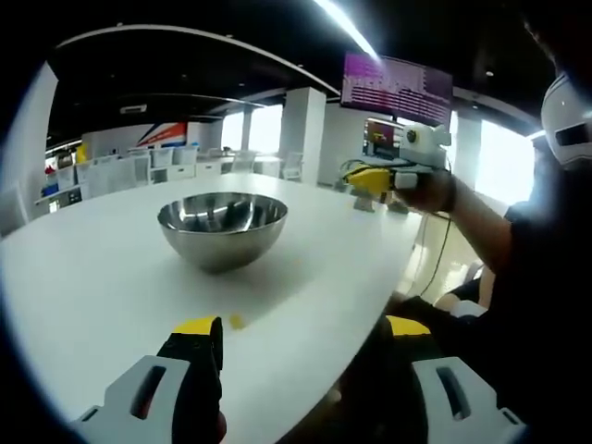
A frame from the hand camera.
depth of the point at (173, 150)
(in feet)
About 6.2 ft

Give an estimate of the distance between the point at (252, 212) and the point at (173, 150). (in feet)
About 7.6 ft

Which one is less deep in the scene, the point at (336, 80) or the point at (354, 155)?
The point at (336, 80)

